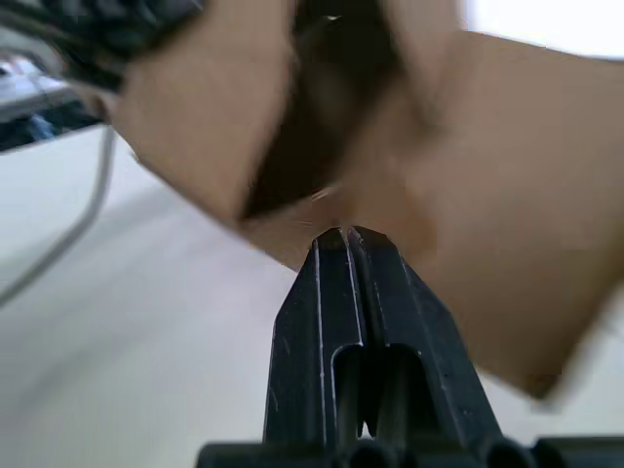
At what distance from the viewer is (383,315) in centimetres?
6.3

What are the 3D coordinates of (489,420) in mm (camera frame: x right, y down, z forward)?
(27, 29, 56)

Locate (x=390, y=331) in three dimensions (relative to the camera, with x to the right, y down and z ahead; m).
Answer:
(0.013, 0.016, 0.061)

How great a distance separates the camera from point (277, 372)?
0.191 ft

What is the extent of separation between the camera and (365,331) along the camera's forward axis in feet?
0.204

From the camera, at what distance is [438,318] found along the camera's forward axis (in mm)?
65

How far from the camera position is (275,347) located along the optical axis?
6.2 centimetres

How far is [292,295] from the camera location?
6.9 centimetres

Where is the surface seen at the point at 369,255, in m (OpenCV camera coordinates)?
(0.011, 0.005, 0.075)

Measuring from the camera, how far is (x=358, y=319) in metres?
0.063

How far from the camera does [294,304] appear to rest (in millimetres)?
67

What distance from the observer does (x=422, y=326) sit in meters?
0.062
